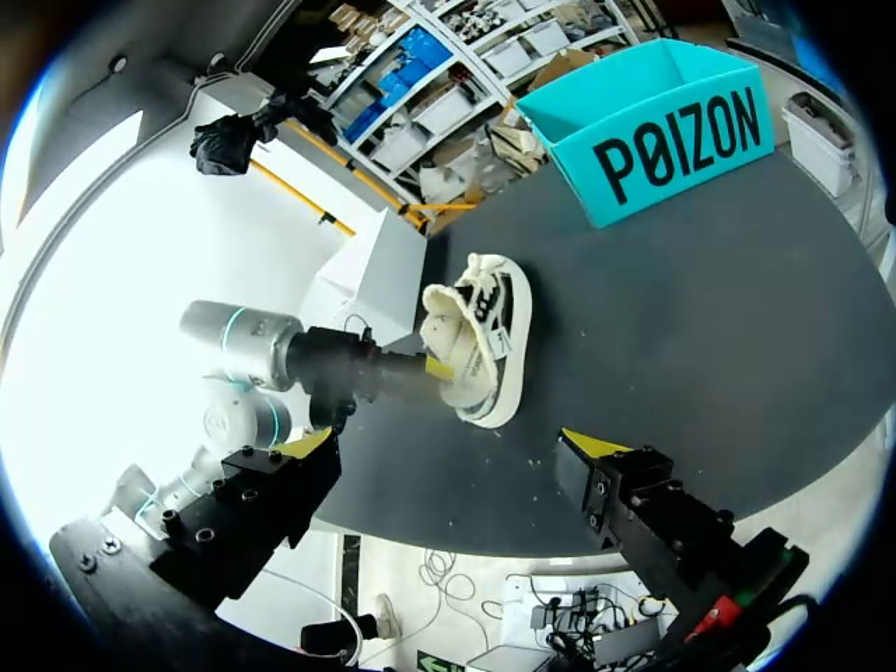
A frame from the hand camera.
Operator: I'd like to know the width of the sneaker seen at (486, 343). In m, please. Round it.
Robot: ~0.14 metres
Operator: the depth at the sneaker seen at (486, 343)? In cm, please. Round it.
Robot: ~34 centimetres
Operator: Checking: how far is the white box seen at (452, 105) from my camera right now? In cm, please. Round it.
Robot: ~166 centimetres
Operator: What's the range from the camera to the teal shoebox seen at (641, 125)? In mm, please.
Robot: ~234 millimetres
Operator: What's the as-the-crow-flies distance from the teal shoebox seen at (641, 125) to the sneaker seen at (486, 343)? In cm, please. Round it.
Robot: ~34 centimetres
